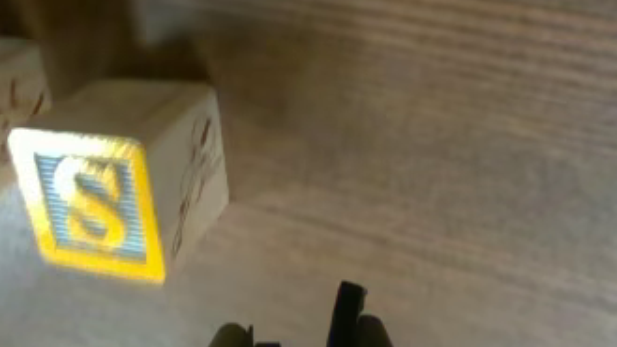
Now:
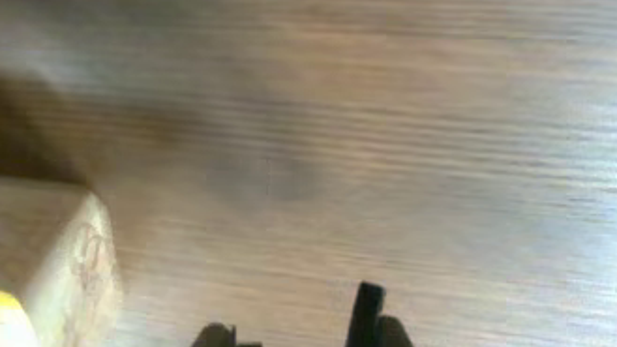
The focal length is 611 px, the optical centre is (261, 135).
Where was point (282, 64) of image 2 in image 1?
[376, 1]
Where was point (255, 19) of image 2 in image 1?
out of view
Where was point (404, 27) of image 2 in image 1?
out of view
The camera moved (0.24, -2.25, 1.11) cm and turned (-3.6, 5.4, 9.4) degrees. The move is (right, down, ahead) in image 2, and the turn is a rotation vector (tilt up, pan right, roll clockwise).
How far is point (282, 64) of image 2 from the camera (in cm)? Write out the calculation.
In image 1: (376, 1)
Lens distortion: small
Corrected for the turn = (376, 1) rotated by (3.6, -5.4, -9.4) degrees = (292, -50)
Shift in y = -50 − 64 = -114 px
Pixels from centre = -50 − 135 = -185 px
Depth = (focal length × move down − pixels from centre × move ahead) / shift = (611 × (-2.25) − (-185) × 1.11) / (-114) = (-1374.75 − (-205.35)) / (-114) = -1169.4 / (-114) = 10.3 cm
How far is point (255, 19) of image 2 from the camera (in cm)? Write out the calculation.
In image 1: out of view, so can't triangulate
Depth by eye ≈ 9.9 cm
